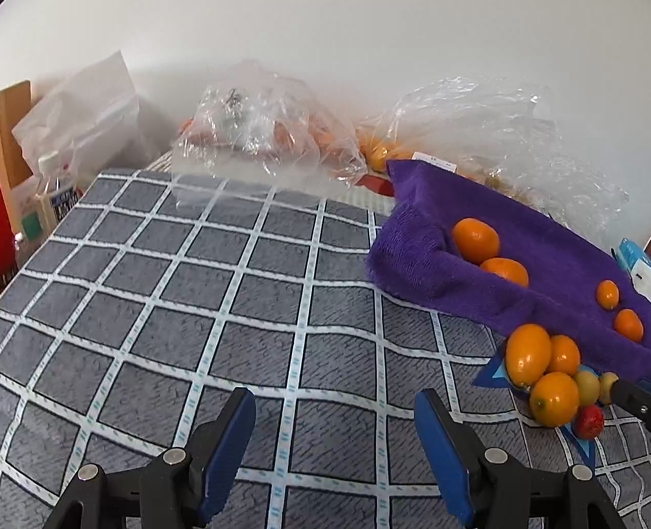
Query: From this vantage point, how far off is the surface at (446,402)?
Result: About 5.6in from the camera.
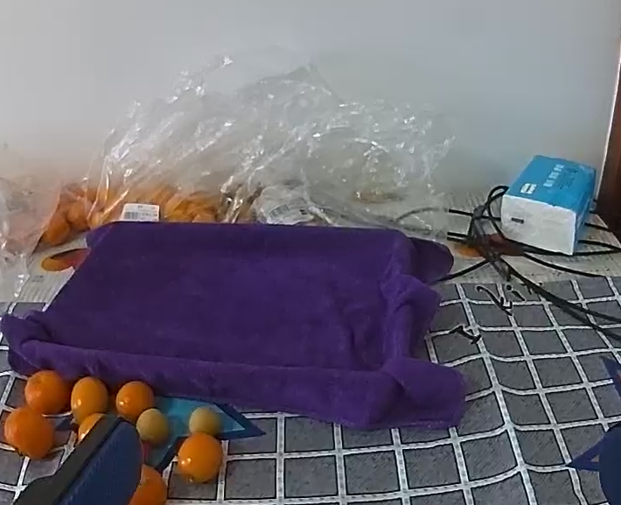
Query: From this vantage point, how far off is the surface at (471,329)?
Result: About 18.2in from the camera.
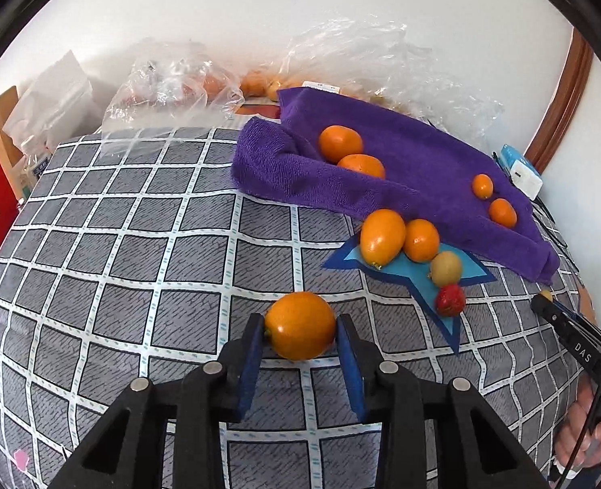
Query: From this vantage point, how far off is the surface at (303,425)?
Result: About 3.7in from the camera.
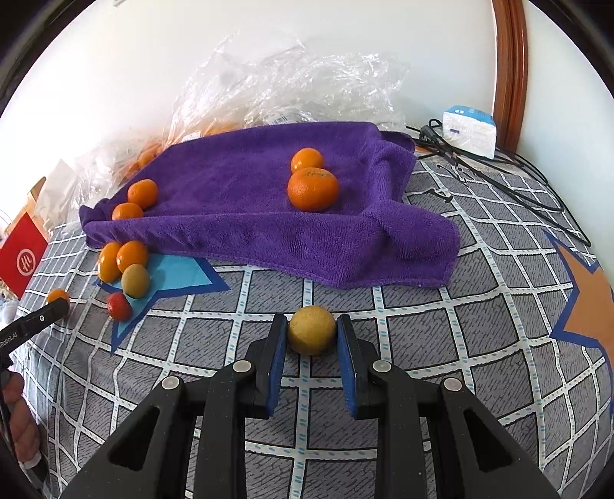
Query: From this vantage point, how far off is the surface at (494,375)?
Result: About 3.4in from the camera.
